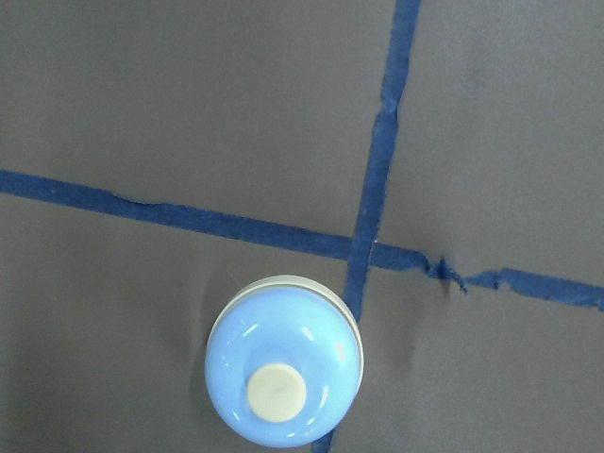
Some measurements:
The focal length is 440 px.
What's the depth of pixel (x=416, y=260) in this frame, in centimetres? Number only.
18.8
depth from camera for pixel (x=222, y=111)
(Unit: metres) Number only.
0.188
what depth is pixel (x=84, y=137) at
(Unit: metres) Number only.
0.191
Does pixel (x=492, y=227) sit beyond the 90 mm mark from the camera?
yes
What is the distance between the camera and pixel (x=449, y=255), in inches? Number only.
7.4
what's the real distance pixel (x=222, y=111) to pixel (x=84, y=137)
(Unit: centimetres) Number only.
6.1
